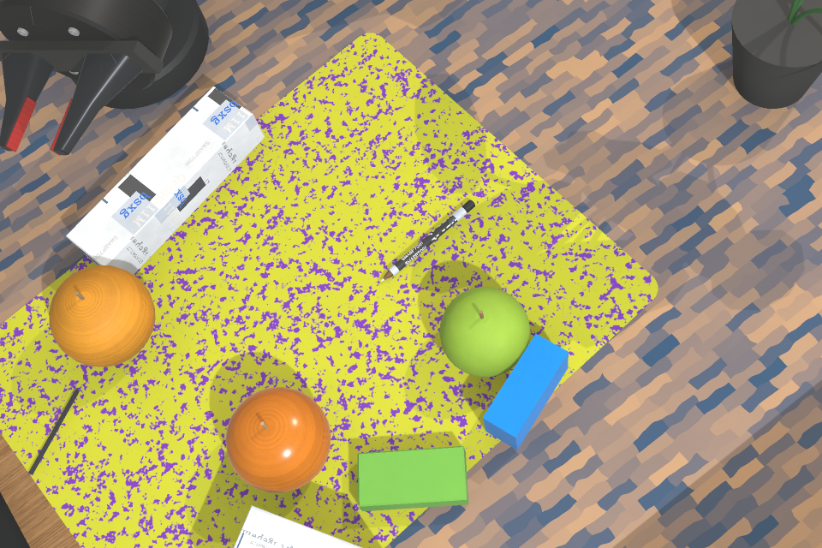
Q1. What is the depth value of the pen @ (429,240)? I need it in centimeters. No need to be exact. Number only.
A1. 81

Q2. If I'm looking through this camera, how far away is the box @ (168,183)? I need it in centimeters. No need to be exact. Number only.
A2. 82

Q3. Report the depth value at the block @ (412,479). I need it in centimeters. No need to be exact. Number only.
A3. 72

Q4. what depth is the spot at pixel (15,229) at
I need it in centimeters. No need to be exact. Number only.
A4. 87

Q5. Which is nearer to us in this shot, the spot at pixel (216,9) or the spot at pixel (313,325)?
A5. spot at pixel (313,325)

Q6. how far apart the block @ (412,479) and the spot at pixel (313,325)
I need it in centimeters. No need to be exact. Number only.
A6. 15

